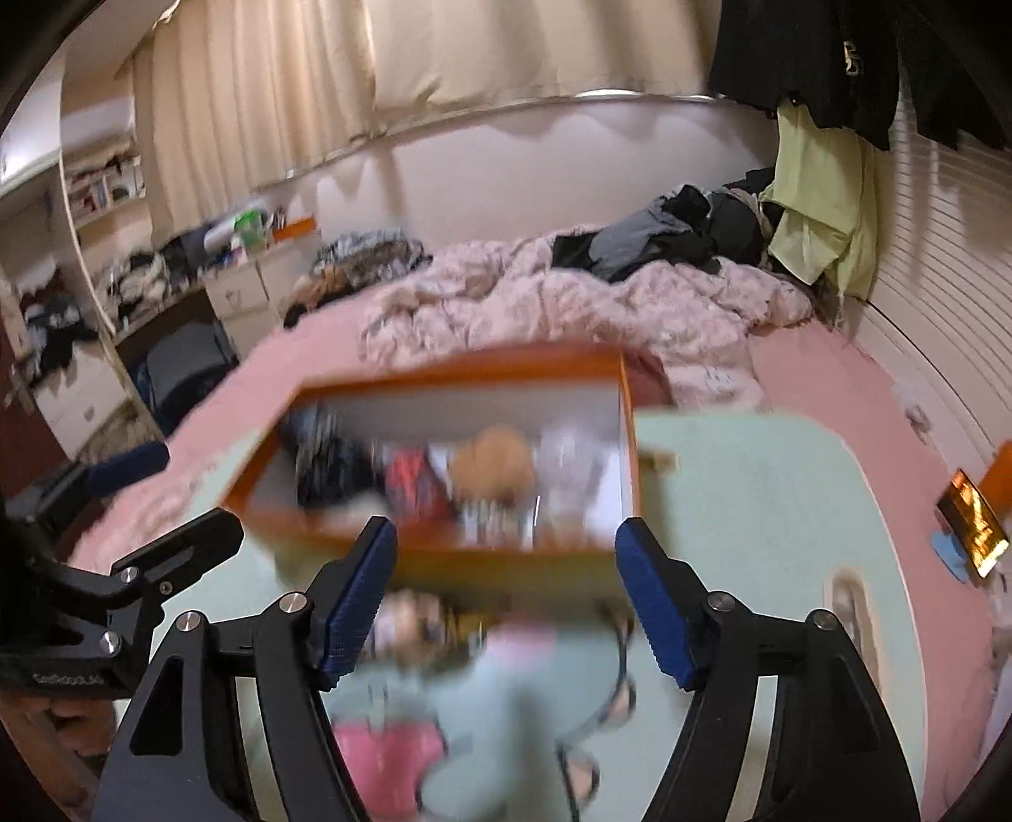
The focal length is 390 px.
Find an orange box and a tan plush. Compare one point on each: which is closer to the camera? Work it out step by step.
Orange box: at (437, 406), depth ~ 26.4 cm
Tan plush: at (493, 466), depth ~ 22.5 cm
Compare the depths: 22.5 < 26.4
Answer: tan plush
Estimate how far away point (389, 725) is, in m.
0.14
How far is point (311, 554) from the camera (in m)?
0.20
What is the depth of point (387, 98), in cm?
96.0
